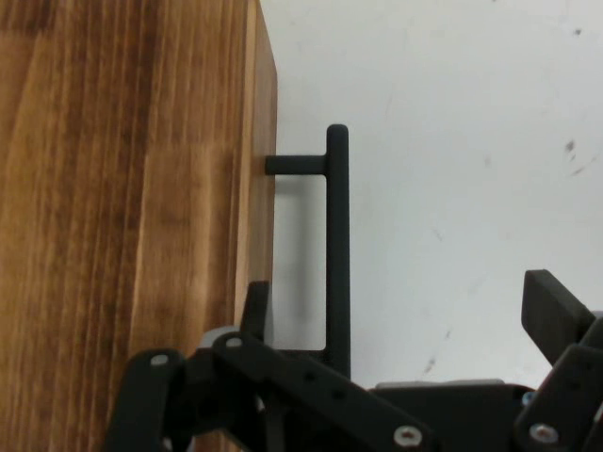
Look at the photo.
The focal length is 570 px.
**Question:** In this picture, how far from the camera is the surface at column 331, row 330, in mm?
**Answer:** 343

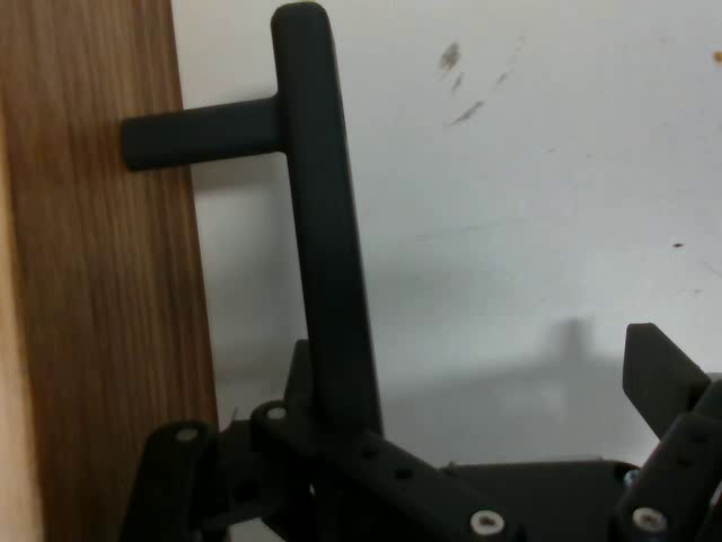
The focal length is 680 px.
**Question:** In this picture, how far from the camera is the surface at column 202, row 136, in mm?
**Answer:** 173

